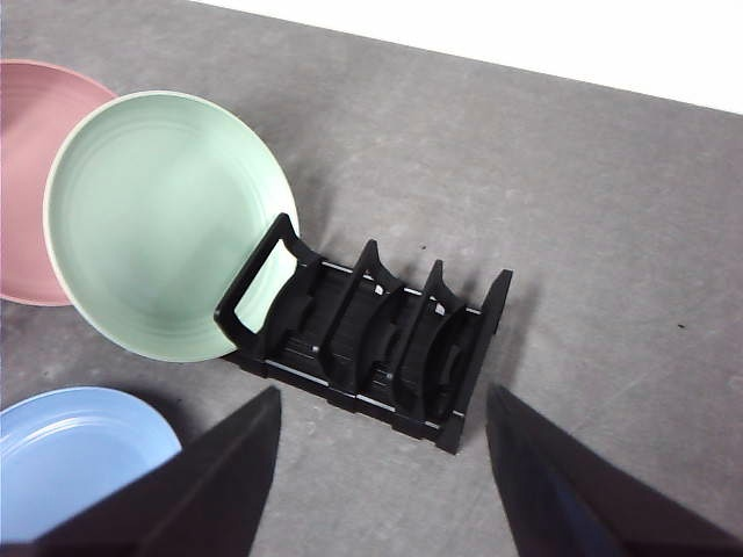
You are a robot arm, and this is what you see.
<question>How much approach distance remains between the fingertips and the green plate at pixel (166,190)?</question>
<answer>30.0 centimeters</answer>
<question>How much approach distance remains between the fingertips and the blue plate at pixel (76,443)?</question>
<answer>22.1 centimeters</answer>
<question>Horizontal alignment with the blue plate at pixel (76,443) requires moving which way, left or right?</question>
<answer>left</answer>
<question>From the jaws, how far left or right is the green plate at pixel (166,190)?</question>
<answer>16.6 centimeters to the left</answer>
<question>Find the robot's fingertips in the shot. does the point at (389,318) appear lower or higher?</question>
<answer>higher</answer>
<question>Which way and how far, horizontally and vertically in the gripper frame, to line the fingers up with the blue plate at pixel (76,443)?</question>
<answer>23.1 centimeters to the left; 18.9 centimeters down</answer>
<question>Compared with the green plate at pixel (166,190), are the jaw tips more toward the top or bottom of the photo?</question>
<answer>bottom</answer>
